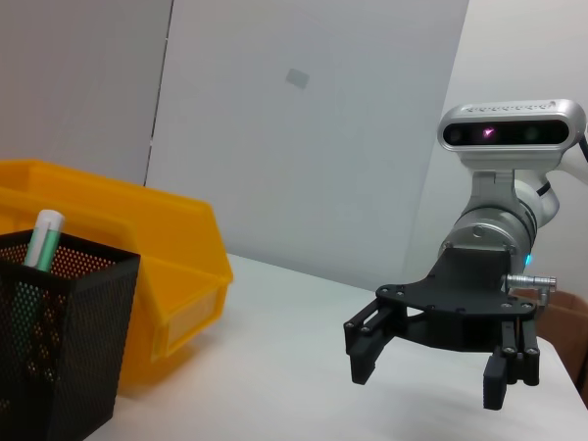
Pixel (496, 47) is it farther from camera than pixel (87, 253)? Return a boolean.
True

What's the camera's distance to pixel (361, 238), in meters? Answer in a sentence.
The range from the camera to pixel (361, 238) is 0.871 m.

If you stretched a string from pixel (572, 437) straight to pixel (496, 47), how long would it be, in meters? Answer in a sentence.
The straight-line distance between pixel (572, 437) and pixel (496, 47) is 2.251 m.

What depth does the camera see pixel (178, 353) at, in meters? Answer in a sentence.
Pixel (178, 353) has a depth from the camera of 0.504 m.

